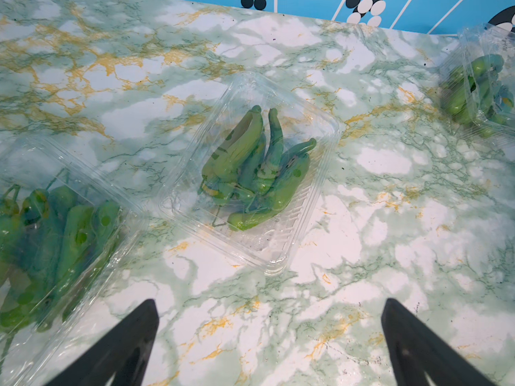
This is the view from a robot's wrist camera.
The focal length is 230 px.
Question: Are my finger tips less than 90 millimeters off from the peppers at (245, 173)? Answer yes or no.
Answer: no

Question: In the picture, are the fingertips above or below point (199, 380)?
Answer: above

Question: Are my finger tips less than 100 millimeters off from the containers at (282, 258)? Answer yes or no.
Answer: no

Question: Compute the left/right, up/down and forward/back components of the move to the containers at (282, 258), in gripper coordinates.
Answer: right 20 millimeters; down 107 millimeters; forward 138 millimeters

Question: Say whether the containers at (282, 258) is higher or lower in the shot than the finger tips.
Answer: higher

